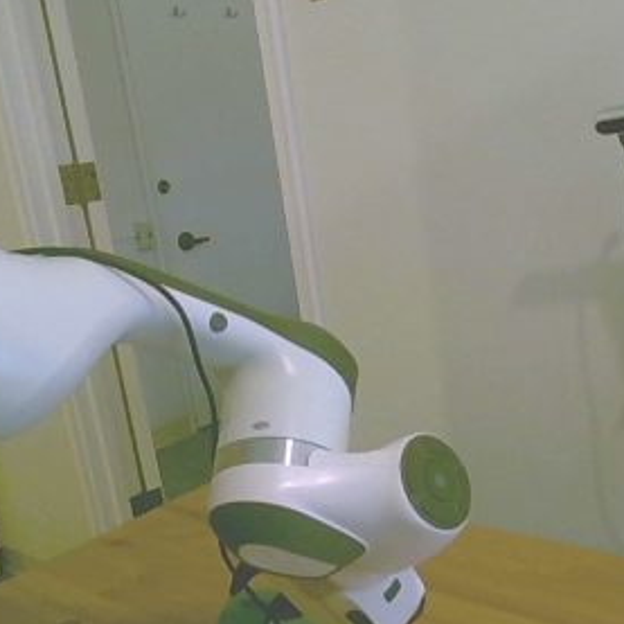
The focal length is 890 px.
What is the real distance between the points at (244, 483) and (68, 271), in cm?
17.7
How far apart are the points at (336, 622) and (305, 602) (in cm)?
3.3
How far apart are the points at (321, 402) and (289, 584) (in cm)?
22.4
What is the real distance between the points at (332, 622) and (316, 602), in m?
0.023
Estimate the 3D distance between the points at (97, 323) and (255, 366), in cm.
14.7
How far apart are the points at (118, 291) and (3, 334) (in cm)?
9.4
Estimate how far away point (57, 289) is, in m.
0.493
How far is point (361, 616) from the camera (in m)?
0.707
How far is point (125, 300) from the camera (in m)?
0.538
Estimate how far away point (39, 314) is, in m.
0.474
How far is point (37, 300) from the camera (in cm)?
47.6
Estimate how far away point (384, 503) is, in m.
0.592
